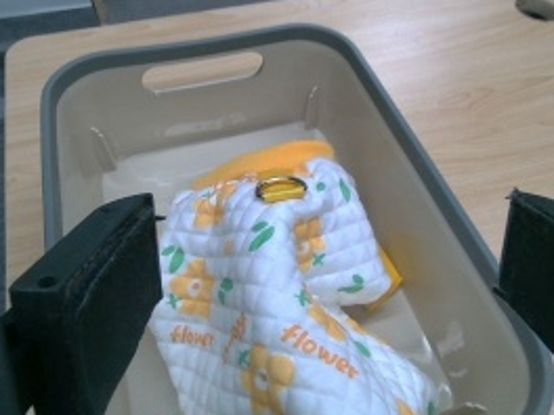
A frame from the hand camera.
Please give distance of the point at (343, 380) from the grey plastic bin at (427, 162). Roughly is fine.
13 centimeters.
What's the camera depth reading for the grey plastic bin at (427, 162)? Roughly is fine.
24 centimeters.
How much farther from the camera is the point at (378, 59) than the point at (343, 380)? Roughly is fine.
26 centimeters.
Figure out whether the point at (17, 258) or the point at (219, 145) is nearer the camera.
The point at (17, 258).
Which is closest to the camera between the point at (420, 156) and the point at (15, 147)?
The point at (420, 156).
